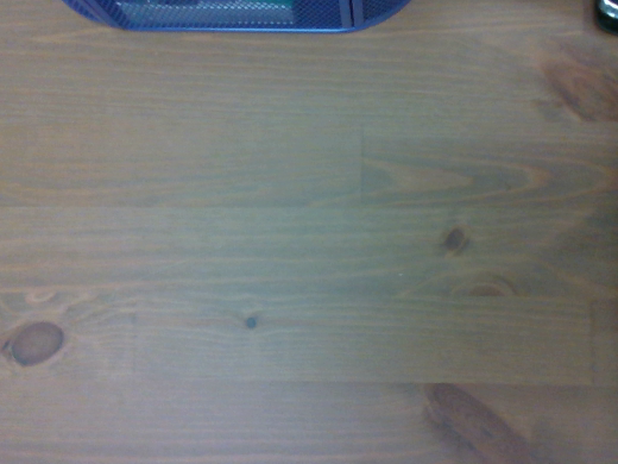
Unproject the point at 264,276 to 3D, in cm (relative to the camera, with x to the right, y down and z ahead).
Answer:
(-2.3, 2.3, 38.0)

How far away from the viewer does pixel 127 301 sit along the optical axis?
1.265ft

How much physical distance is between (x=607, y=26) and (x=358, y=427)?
24.1cm

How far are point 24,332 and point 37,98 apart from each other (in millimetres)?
124

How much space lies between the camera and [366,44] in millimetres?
379

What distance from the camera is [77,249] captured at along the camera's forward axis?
389mm

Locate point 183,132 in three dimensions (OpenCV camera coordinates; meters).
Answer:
(-0.067, -0.053, 0.386)

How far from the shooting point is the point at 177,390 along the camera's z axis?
38.2 centimetres

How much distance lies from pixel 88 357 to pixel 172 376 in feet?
0.149

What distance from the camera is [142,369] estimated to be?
1.259 ft

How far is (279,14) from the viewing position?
0.361 metres

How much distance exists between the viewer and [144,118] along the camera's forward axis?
0.388 meters

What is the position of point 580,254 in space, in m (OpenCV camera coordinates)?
(0.139, 0.011, 0.366)

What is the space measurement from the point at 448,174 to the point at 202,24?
0.150 metres

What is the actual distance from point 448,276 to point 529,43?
12.9 cm

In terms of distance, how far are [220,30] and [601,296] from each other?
0.791ft

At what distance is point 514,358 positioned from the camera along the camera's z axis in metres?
0.368

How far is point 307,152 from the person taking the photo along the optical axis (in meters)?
0.380
